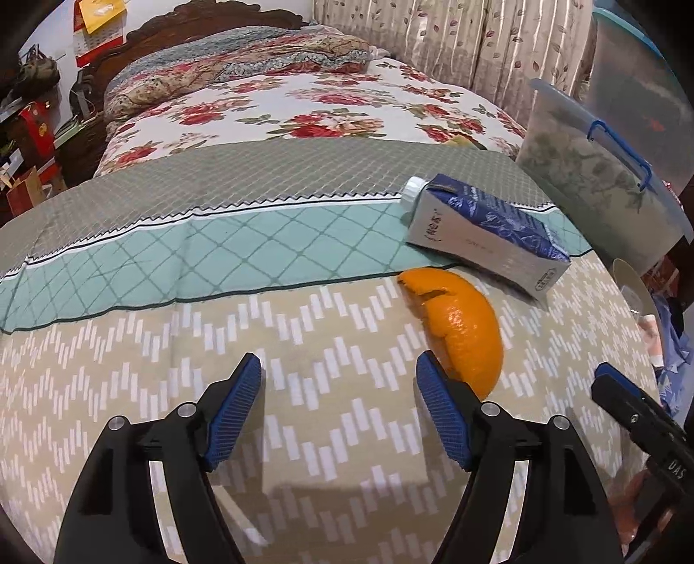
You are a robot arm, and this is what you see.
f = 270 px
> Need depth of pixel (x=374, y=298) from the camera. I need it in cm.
Depth: 16.1 centimetres.
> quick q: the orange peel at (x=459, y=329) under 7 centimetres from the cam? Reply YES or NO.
NO
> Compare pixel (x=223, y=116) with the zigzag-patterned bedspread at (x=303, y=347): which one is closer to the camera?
The nearer one is the zigzag-patterned bedspread at (x=303, y=347).
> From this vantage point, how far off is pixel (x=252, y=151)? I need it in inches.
Roughly 10.7 inches.
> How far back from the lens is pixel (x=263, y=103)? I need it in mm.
Maybe 601 millimetres.
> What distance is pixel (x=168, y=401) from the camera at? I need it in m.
About 0.107 metres from the camera.
